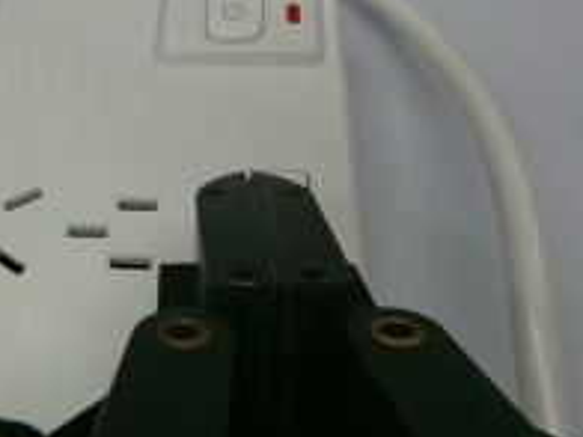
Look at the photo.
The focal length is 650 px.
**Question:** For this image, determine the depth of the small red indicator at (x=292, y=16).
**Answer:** Estimated at 151 millimeters.

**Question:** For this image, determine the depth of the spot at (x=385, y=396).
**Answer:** Estimated at 64 millimeters.

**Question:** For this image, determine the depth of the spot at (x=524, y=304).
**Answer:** Estimated at 127 millimeters.

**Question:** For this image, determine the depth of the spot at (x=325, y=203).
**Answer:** Estimated at 124 millimeters.

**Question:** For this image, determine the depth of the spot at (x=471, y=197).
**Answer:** Estimated at 162 millimeters.

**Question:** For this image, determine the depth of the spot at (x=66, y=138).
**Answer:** Estimated at 131 millimeters.

